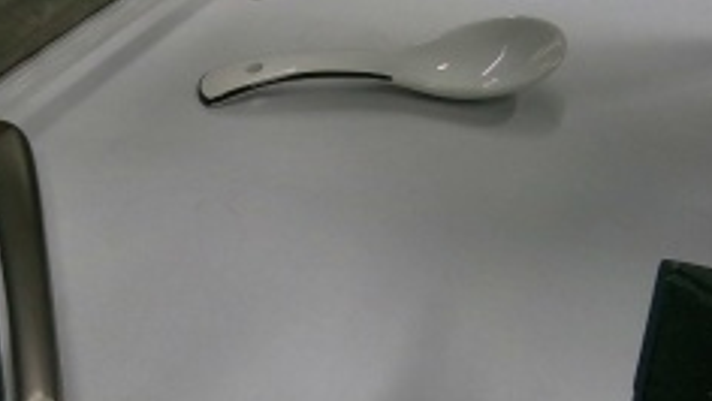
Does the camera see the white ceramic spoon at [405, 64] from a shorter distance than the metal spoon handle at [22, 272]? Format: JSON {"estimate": false}
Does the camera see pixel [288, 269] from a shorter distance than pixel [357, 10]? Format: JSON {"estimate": true}
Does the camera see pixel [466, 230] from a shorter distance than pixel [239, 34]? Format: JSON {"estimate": true}
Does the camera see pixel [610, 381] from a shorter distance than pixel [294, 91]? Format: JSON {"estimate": true}
